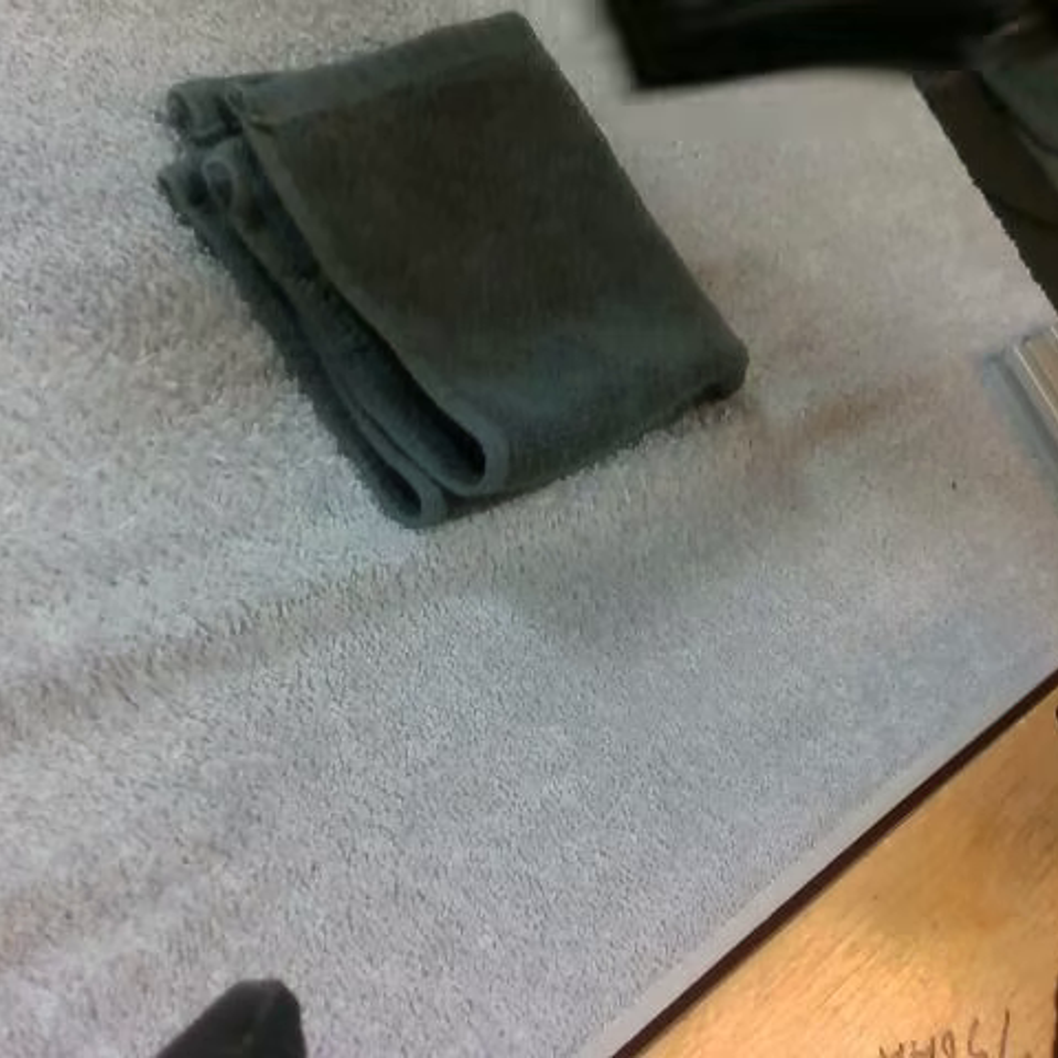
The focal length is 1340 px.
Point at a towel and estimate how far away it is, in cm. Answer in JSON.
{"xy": [422, 210], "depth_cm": 39.0}
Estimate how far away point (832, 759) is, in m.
0.420
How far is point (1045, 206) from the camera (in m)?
1.202
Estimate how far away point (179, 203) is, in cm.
35.0
